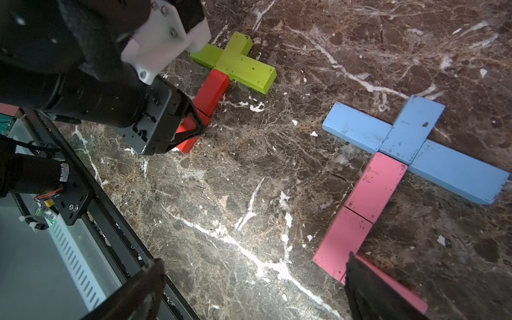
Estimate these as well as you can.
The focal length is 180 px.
Question: If a waterline drawn on the image rose steadily from its bottom edge, which of the lime green block at (207, 57) or the pink block at (376, 186) would it reach first?
Answer: the pink block

Question: If someone pokes the right side of the pink block at (376, 186) from the camera's perspective, does it slide closer or farther with respect to the lime green block at (207, 57)?
Answer: closer

Question: If someone said the lime green block at (207, 57) is to the right of the pink block at (376, 186) in this photo, would they be right?
Answer: no

Question: In a NumPy image array indexed as img[row, col] with row 0 at the top, is the row index of the pink block at (376, 186) smaller than that of the lime green block at (207, 57)?
Answer: no

